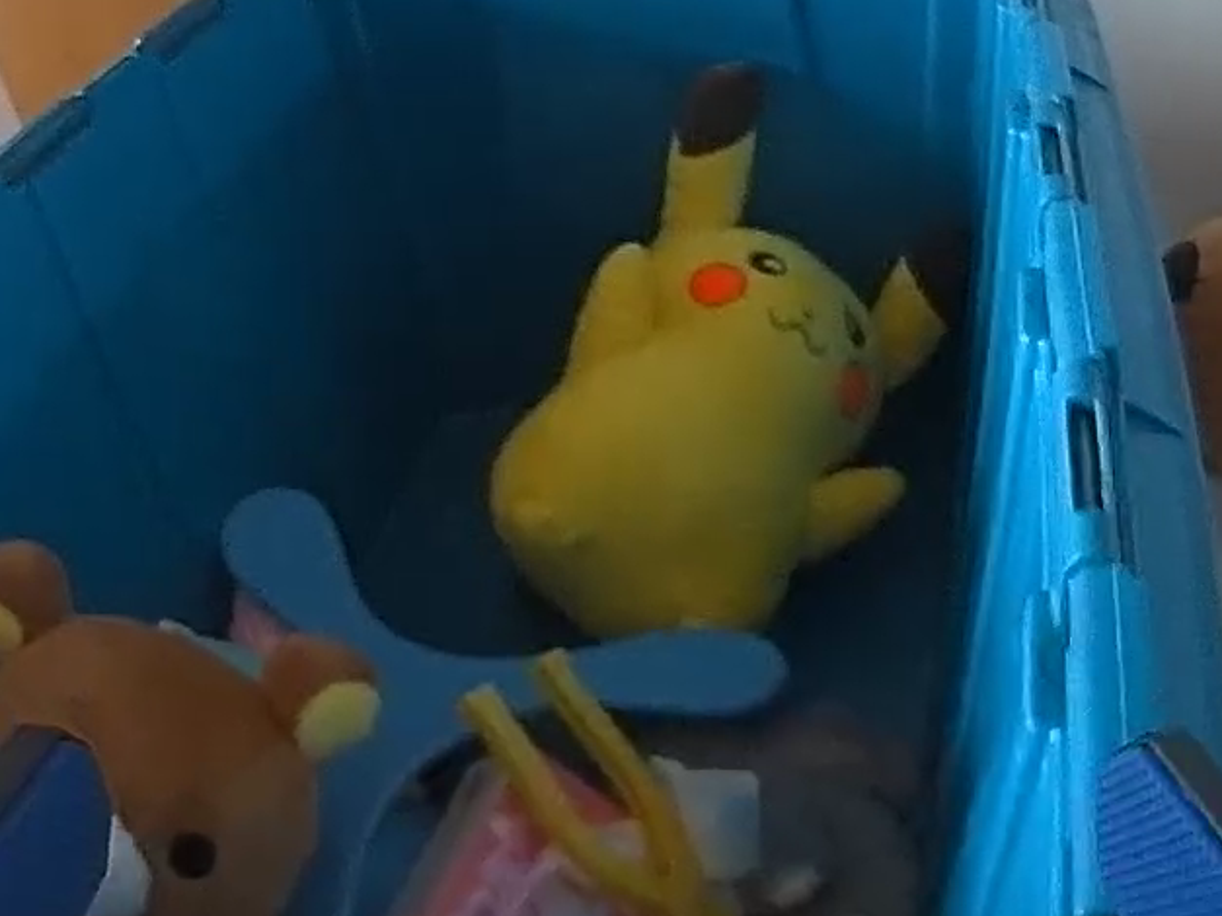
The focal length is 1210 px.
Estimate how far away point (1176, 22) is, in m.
0.65
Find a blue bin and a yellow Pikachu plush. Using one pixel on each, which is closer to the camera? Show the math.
Blue bin: at (312, 238), depth ≈ 61.6 cm
Yellow Pikachu plush: at (681, 466), depth ≈ 49.7 cm
Depths: 49.7 < 61.6
Answer: yellow Pikachu plush
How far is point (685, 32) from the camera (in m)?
0.57
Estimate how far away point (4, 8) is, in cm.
70.1
